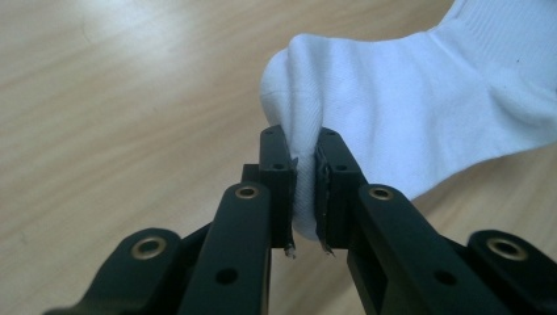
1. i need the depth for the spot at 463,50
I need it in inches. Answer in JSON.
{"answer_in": 6.6}
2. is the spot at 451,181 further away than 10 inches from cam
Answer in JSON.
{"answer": false}
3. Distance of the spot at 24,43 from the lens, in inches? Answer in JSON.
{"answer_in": 9.1}
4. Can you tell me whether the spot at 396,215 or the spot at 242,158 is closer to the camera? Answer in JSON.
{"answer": "spot at 396,215"}
